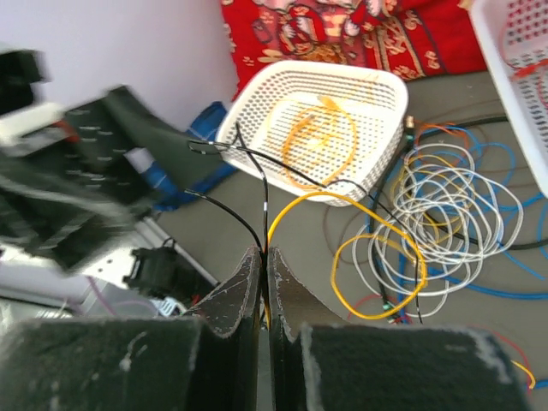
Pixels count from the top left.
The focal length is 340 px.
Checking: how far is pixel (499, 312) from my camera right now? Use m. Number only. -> 0.402
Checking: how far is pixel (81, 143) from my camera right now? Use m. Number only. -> 0.250
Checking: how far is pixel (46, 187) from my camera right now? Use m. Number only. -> 0.196
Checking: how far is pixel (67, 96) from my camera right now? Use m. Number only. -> 0.671
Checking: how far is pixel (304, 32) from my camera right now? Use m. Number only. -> 0.636
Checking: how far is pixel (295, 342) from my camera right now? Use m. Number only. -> 0.040
